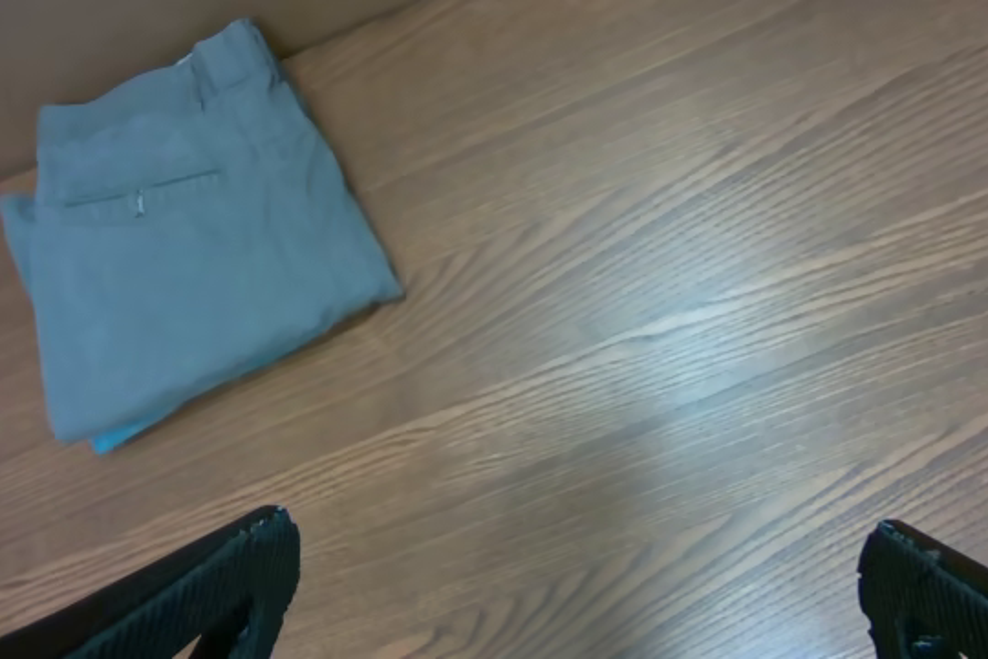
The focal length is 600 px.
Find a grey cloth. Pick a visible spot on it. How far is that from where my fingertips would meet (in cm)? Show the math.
Where the fingertips would meet: pixel (578, 541), depth ≈ 9.5 cm
Grey cloth: pixel (198, 253), depth ≈ 46.0 cm
Forward = object depth - fingertip depth = 46.0 - 9.5 = 36.5 cm
Right of the fingertips ≈ -30.0 cm
Down from the fingertips ≈ -9.4 cm
Straight-line distance = √(forward² + right² + down²) = √(36.5² + (-30.0)² + (-9.4)²) = 48.2 cm
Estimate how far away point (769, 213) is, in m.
0.50
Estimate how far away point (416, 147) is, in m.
0.54
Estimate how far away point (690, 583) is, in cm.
45.9
